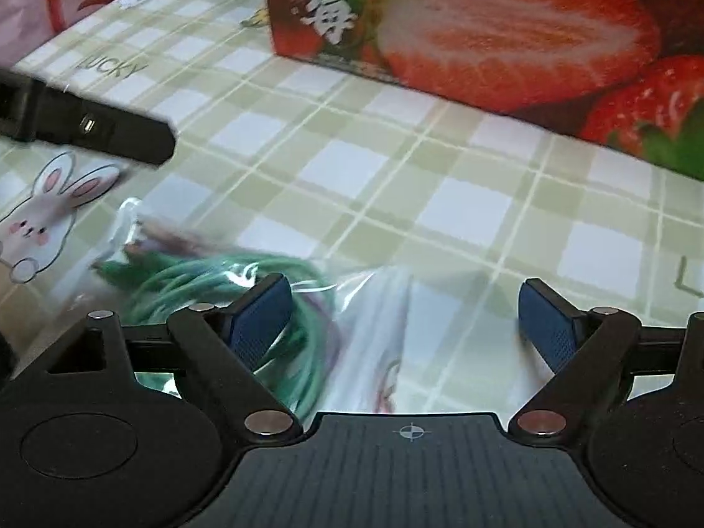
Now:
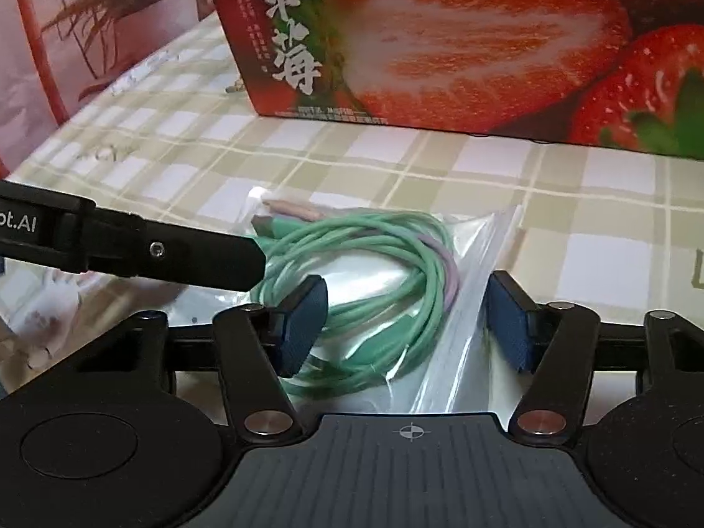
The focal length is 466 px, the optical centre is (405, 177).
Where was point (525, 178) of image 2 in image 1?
[535, 162]
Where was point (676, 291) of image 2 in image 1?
[661, 288]
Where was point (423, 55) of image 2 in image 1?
[461, 29]
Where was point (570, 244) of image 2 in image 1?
[573, 229]
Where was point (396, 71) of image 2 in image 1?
[430, 39]
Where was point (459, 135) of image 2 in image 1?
[477, 110]
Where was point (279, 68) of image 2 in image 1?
[310, 12]
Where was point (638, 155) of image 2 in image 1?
[638, 162]
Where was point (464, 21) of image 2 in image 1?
[510, 7]
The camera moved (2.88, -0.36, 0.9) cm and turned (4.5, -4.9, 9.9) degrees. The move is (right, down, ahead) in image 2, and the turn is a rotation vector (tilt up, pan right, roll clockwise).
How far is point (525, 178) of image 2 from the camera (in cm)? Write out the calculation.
Same point in image 1: (535, 162)
Lens distortion: small
Corrected for the turn = (535, 162) rotated by (-4.5, 4.9, -9.9) degrees = (577, 172)
Shift in x = 577 - 525 = 52 px
Pixels from centre = 577 - 405 = 172 px
Depth = (focal length * move right - pixels from centre * move ahead) / shift = (466 * 2.88 - 172 * 0.9) / 52 = (1342.08 - 154.8) / 52 = 1187.28 / 52 = 22.8 cm
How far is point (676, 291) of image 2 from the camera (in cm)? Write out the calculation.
Same point in image 1: (661, 288)
Lens distortion: too large to triangulate
Depth by eye ~ 14.9 cm
